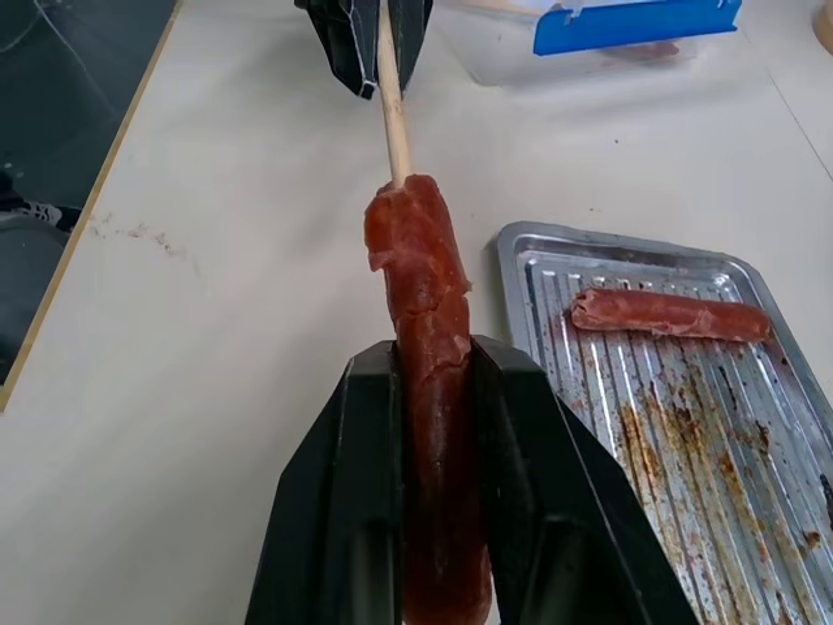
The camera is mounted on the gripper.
Would the skewer near [388, 72] need a longer hook than the sausage near [596, 309] to pull it in to the camera? no
Compared with the spot now at the image centre, does the sausage near [596, 309] slip out of the picture earlier or later when the camera turns left? earlier
In a mirrored, selfie-style preview of this shot, which way from the sausage near [596, 309] is the skewer near [388, 72]: right or left? right
